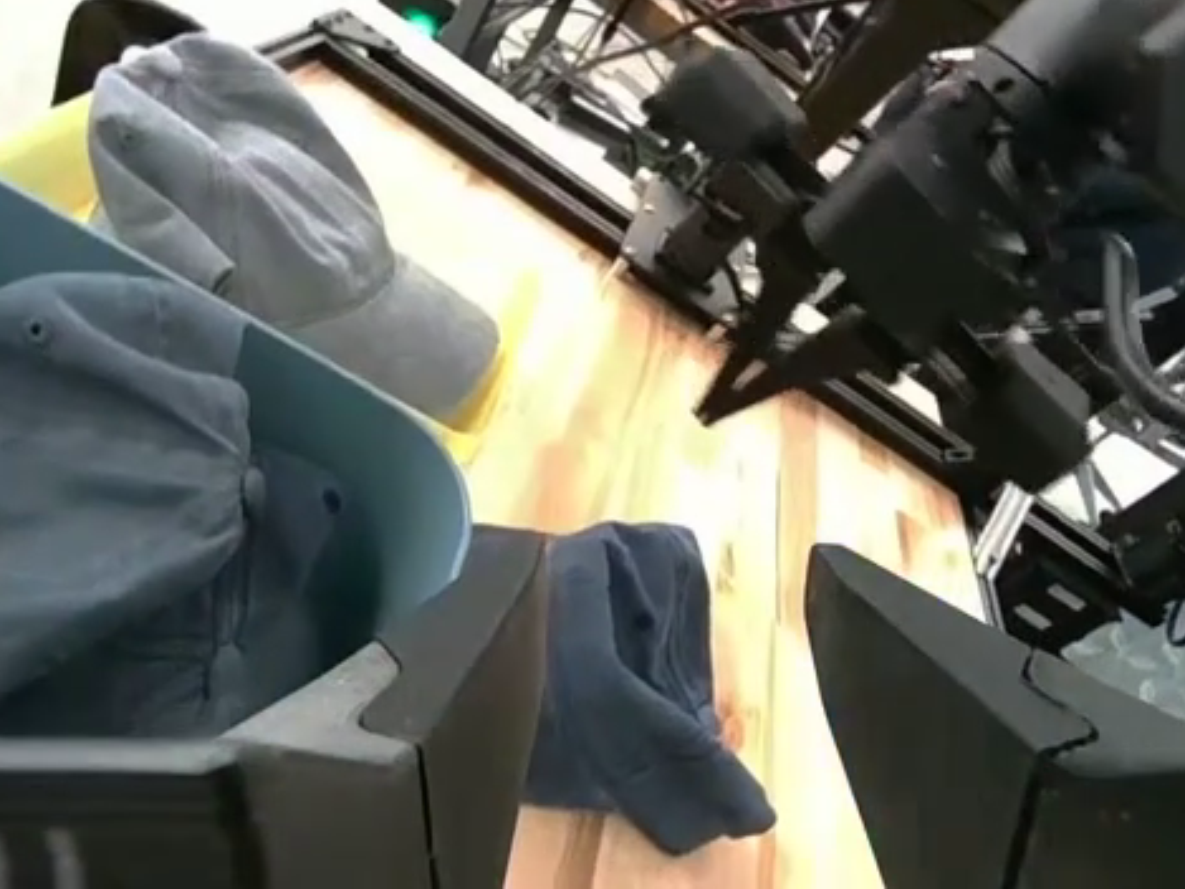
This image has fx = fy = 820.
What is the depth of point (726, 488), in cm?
62.4
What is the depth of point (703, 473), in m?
0.619
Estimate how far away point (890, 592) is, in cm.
8.8
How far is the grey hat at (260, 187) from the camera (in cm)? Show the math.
Physical span ≈ 22.8 cm
Opposite edges: (93, 93), (491, 318)
Apparent span = √((491 - 93)² + (318 - 93)²) = 457 px
Depth = focal length × physical span / apparent span = 820 × 22.8 / 457 = 40.9 cm
